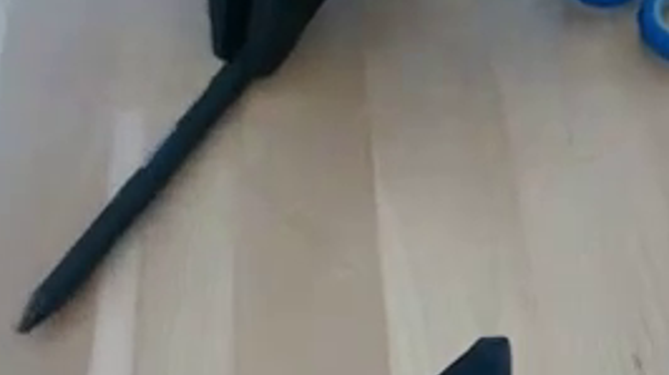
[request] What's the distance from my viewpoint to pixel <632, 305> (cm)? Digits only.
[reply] 23.7
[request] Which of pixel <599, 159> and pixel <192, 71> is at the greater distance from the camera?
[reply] pixel <192, 71>
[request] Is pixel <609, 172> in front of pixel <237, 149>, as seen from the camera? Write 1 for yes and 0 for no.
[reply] 1
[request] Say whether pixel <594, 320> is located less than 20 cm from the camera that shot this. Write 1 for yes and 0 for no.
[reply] 0
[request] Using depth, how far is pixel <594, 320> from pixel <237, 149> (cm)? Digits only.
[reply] 14.1
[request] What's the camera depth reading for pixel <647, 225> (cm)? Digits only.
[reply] 24.9
